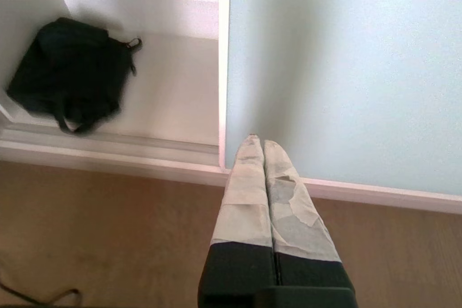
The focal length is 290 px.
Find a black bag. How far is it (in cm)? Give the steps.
Position in the image: (68, 82)
Edges: (27, 51), (120, 94)
Span in pixels = √((120 - 27)² + (94 - 51)²) = 102 px
Real span ≈ 32.1 cm
Depth = focal length · real span / span in pixels = 290 · 32.1 / 102 = 91.3 cm
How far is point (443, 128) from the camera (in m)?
0.606
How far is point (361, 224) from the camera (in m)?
0.893
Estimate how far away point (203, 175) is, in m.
0.879
